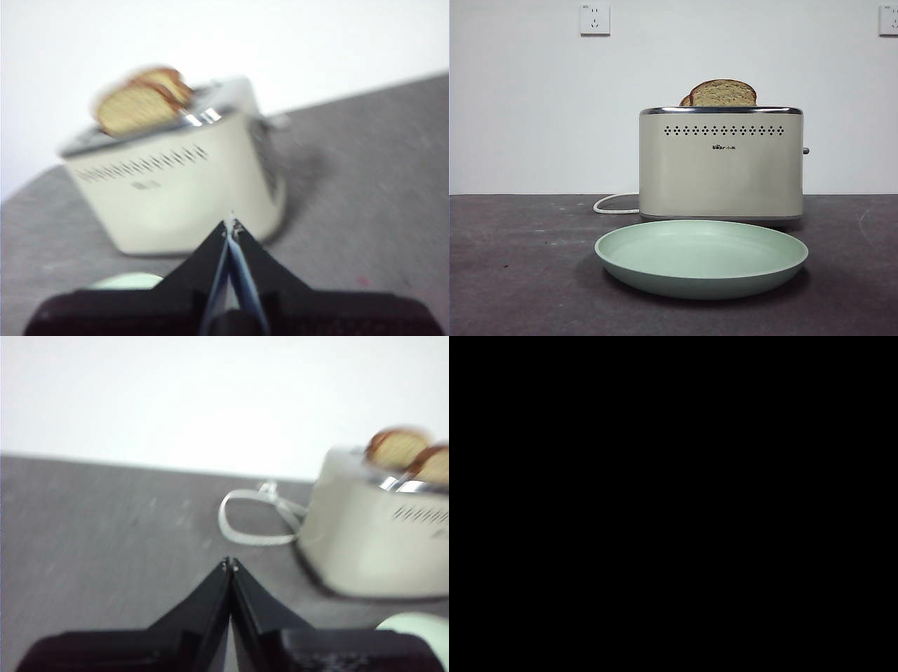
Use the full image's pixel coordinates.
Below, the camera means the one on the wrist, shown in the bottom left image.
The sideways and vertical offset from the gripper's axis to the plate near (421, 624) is 24 centimeters to the right and 21 centimeters down.
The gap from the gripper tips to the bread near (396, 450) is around 42 centimeters.
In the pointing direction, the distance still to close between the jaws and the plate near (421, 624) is 21 centimeters.
